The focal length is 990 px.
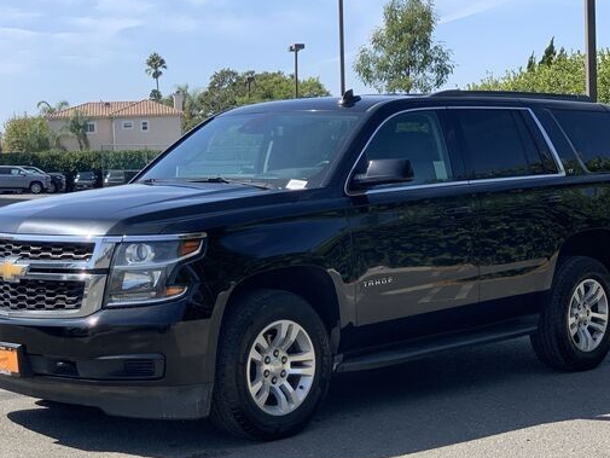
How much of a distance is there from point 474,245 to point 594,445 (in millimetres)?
1620

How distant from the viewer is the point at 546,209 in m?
7.24

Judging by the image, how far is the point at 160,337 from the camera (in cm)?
515

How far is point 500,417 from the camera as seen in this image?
20.5 feet

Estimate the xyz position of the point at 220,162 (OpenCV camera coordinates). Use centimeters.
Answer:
(-57, -45, 673)

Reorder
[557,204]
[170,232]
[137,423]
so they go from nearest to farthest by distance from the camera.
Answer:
[170,232] < [137,423] < [557,204]

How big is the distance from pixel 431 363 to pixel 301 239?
274 centimetres

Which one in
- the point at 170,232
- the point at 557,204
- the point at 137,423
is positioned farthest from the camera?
the point at 557,204

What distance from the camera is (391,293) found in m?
6.16

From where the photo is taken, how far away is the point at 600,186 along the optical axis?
7.71m

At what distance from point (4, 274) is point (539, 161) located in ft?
13.1

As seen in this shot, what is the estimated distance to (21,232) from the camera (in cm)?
547

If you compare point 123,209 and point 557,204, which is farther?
point 557,204

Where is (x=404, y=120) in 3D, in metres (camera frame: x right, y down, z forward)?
(0.66, -0.72, 6.61)

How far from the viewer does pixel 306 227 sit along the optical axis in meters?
5.78

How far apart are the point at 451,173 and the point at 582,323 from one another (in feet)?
5.96

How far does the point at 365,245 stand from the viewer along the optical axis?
238 inches

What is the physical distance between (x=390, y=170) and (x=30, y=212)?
2.11 meters

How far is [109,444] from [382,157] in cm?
245

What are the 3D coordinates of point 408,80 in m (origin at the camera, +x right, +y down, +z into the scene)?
(3.40, -4.86, 32.49)

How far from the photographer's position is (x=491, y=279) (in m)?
6.79

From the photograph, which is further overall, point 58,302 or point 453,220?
point 453,220

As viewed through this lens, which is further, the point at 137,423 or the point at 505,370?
the point at 505,370
